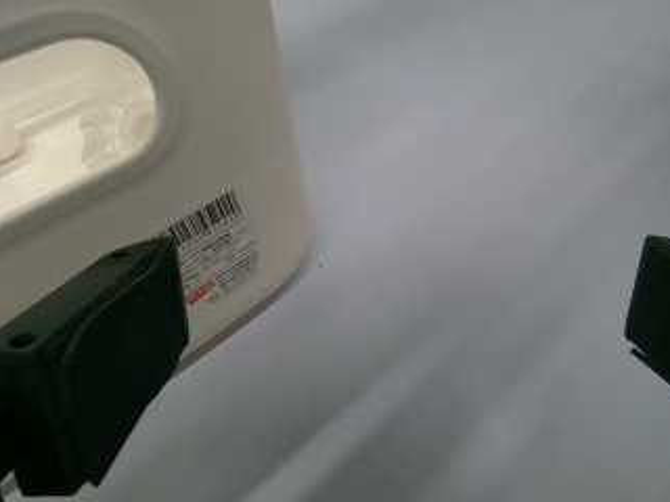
Question: I need to know which is nearer the camera, the spot at pixel (9,30) or the spot at pixel (581,452).
Options: the spot at pixel (9,30) | the spot at pixel (581,452)
Answer: the spot at pixel (9,30)

Question: Which is closer: the spot at pixel (26,40), the spot at pixel (568,440)?
Options: the spot at pixel (568,440) | the spot at pixel (26,40)
Answer: the spot at pixel (26,40)

Question: I need the actual distance from the spot at pixel (26,40) to the spot at pixel (275,327), not the on-screen one.
Options: 22.9 centimetres | 11.4 centimetres
Answer: 11.4 centimetres

Question: If I'm looking through this camera, how far away is the spot at pixel (294,187)?
Options: 15.2 centimetres | 9.0 centimetres
Answer: 15.2 centimetres

Question: What's the distance to the spot at pixel (275,327) from the camera position?
Options: 16.9 centimetres | 7.9 centimetres
Answer: 16.9 centimetres

Question: What distance is the spot at pixel (444,381) from the camera at?
Options: 84.6 centimetres | 14.7 centimetres | 26.3 centimetres | 47.2 centimetres
Answer: 14.7 centimetres

